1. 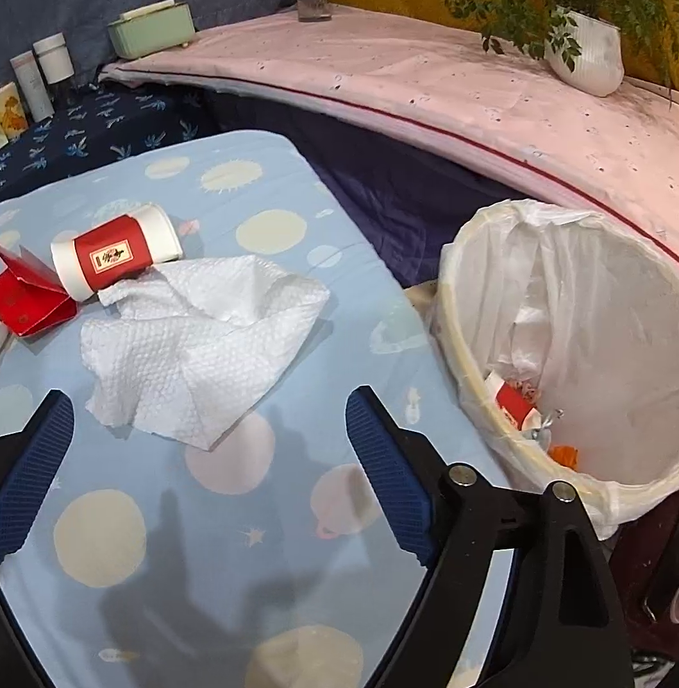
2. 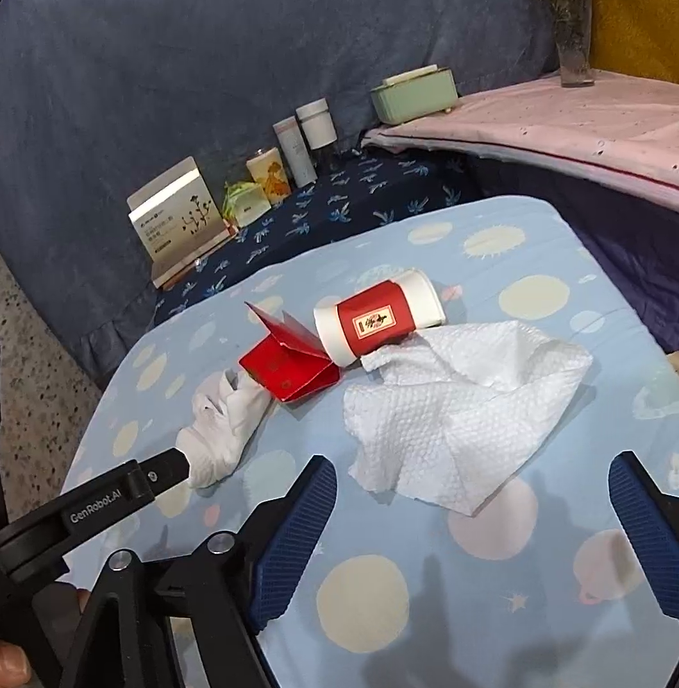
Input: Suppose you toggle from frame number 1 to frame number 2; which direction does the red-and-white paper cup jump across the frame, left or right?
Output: right
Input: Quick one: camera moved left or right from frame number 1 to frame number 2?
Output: left
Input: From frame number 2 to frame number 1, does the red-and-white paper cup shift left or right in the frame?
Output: left
